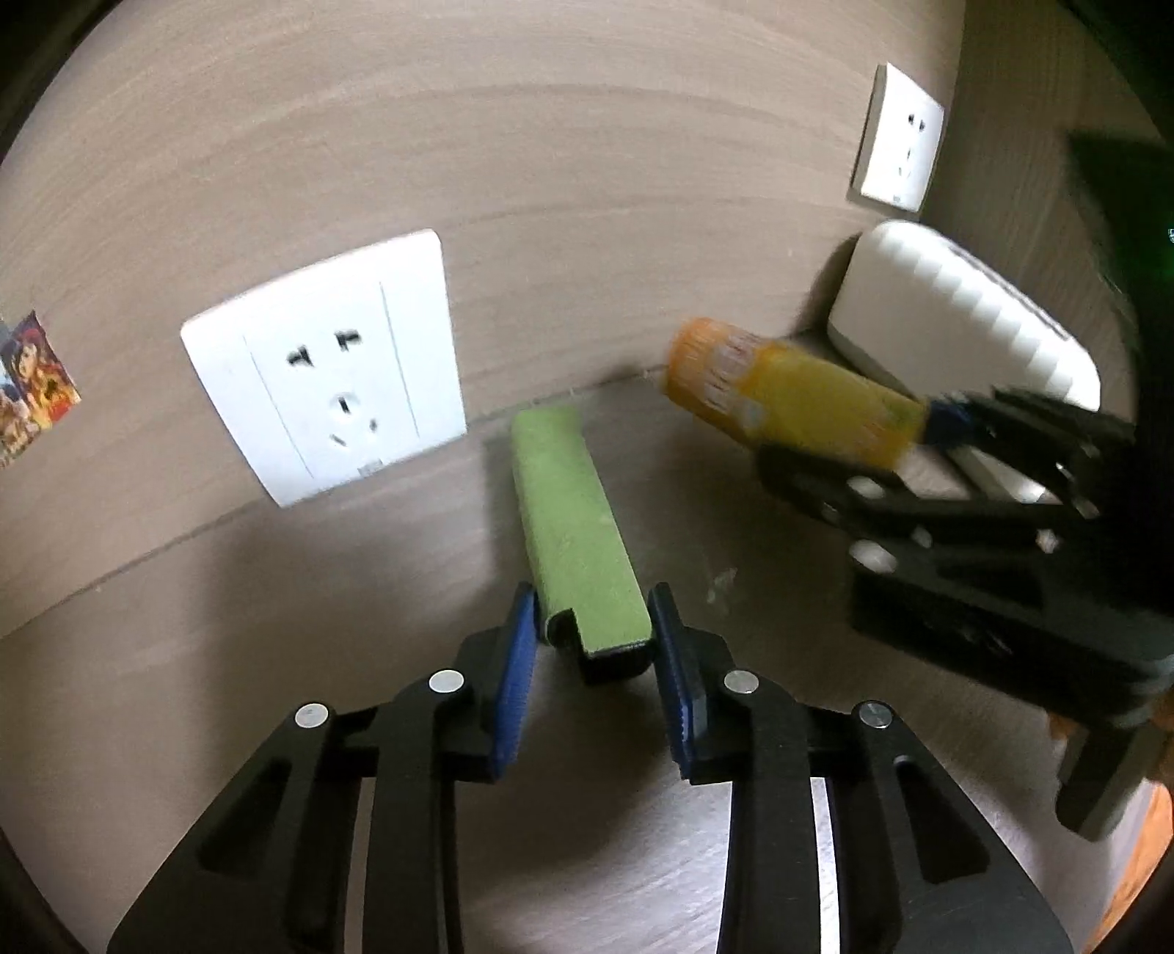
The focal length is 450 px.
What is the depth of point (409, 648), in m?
0.12
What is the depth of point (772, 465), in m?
0.13
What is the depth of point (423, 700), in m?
0.07
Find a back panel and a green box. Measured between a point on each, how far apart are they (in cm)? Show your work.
Back panel: at (514, 184), depth ~ 11.6 cm
Green box: at (577, 528), depth ~ 12.5 cm
Gap across the image ~ 10.8 cm
Depth gap = 12.5 - 11.6 = 0.9 cm
Total distance = sqrt(gap across the image**2 + depth gap**2) = sqrt(10.8**2 + 0.9**2) = 10.8 cm
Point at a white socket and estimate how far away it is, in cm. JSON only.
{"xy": [326, 368], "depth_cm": 12.2}
